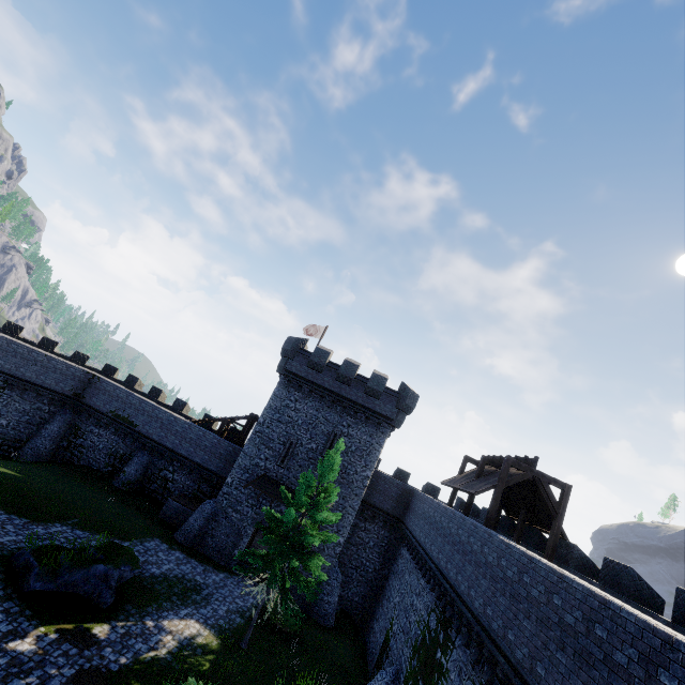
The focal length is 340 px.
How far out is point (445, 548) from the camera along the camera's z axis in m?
16.2

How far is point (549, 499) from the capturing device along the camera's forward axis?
15703 millimetres

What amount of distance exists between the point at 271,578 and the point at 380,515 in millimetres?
13868

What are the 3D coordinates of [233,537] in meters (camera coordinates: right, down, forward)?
(-7.84, 14.10, 24.72)

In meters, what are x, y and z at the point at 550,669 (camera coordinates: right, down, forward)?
(4.65, 7.31, 7.65)

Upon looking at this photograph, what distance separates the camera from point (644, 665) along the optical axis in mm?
5852

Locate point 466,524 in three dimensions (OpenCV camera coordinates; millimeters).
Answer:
(5482, 8092, 15188)

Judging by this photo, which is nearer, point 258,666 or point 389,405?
point 258,666

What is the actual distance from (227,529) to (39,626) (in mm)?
13044

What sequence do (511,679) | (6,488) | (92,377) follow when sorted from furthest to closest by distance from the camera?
(92,377) → (6,488) → (511,679)

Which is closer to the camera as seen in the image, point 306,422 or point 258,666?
point 258,666

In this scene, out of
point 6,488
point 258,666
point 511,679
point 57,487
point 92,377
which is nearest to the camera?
point 511,679

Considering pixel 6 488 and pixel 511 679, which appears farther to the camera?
pixel 6 488

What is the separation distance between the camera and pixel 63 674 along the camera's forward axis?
446 inches

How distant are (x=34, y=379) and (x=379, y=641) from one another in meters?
33.5

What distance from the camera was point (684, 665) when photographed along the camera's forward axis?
531 cm

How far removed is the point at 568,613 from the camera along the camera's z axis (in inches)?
308

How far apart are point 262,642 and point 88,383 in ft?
86.9

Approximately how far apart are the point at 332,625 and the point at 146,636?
1326cm

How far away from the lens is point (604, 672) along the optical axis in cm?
646

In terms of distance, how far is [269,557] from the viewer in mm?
16938

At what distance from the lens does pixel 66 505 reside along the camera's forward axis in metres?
21.3

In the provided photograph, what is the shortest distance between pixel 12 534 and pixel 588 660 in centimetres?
2275
